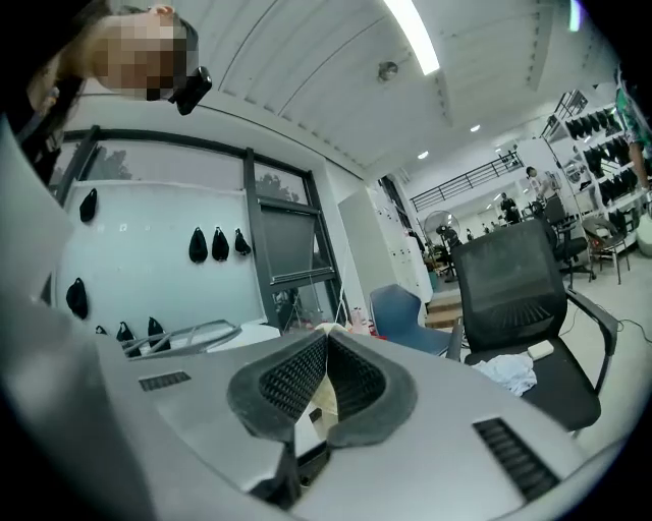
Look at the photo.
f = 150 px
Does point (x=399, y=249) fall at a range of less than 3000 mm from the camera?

Yes.

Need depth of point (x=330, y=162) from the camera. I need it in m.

2.118 m from the camera.

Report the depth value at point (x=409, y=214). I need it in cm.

Looks like 550.4 cm.

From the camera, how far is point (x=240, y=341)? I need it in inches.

Roughly 19.6 in from the viewpoint.

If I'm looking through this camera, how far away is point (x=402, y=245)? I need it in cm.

It's 175.0 cm away.

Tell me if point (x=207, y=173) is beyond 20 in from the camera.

Yes.

